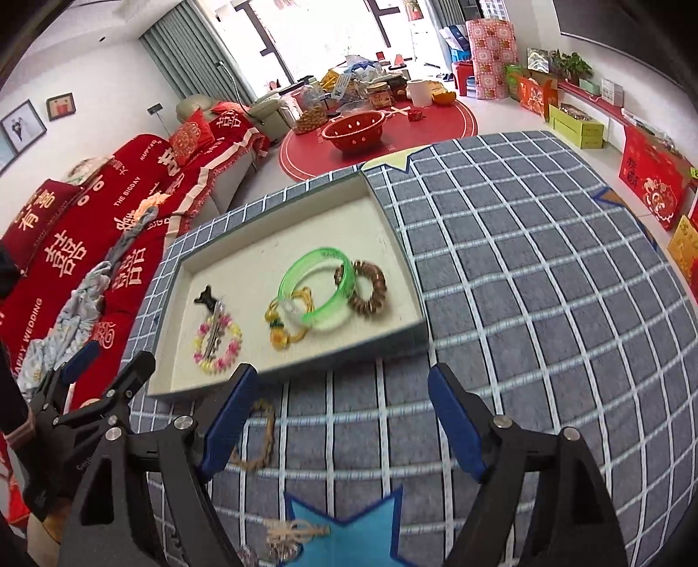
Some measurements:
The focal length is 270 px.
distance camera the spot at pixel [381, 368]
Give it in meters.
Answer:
~0.190m.
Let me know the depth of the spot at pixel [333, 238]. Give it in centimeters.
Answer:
~28.7cm.
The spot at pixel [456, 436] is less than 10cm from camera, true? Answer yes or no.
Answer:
Yes.
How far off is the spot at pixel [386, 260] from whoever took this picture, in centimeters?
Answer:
~24.3cm.
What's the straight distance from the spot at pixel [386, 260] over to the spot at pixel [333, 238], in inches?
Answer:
~2.9in.
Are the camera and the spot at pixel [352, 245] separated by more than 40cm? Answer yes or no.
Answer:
No.
